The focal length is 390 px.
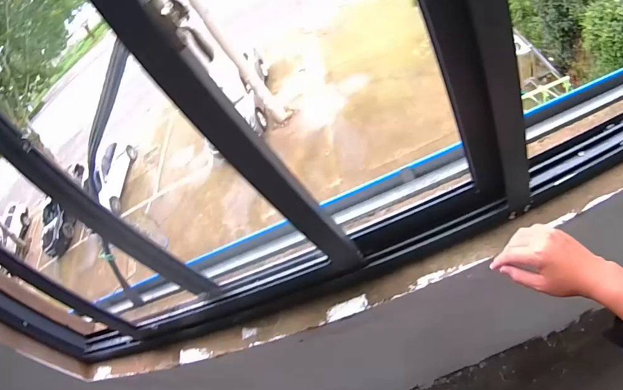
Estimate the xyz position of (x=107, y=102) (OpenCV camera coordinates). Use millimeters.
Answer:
(-546, -222, 892)

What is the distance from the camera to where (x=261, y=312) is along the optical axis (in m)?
0.781

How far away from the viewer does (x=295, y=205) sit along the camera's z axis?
1.776 ft

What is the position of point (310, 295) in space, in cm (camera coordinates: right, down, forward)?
(-0.7, 20.0, 75.9)

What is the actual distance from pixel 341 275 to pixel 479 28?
522 millimetres

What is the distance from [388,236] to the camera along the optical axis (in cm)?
69.4

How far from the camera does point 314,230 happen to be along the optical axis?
23.39 inches

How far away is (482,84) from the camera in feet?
1.331

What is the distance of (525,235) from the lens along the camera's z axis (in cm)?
45.8

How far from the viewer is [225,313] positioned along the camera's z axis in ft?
2.600

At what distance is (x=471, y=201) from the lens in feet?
2.133

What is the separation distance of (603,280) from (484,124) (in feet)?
0.846

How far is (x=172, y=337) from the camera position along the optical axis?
0.844m

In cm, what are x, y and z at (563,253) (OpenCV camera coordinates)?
(30.1, 7.8, 39.4)
